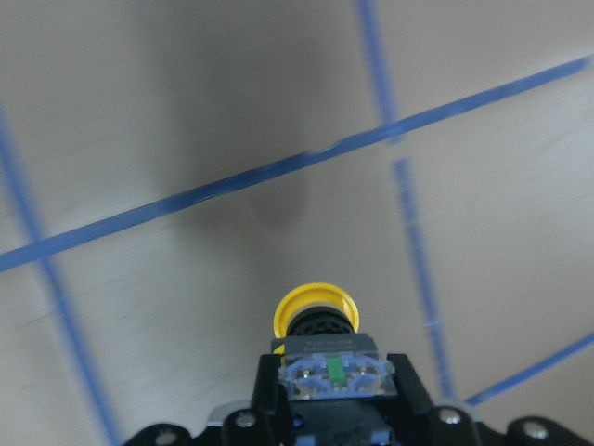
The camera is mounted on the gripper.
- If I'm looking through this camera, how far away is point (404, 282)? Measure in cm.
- 34.5 centimeters
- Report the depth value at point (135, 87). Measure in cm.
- 26.9 centimeters
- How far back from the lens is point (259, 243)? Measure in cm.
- 30.5 centimeters
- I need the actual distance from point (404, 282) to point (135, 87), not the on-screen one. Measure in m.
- 0.241 meters
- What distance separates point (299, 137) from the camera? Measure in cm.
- 30.5 centimeters
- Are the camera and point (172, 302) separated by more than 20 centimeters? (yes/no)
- yes
